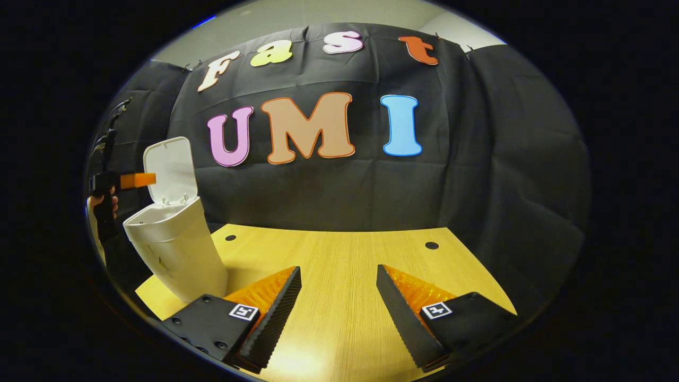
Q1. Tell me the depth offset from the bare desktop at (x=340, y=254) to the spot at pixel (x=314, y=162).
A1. 4 inches

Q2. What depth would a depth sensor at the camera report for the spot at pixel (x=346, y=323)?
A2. 12 inches

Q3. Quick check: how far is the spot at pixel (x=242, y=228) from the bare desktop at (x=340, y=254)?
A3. 20 inches

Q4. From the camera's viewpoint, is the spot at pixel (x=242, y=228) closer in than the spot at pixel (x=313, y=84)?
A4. nope

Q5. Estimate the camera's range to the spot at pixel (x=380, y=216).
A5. 29 inches

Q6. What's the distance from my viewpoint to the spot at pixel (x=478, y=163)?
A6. 24 inches

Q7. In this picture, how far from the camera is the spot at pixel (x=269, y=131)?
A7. 25 inches

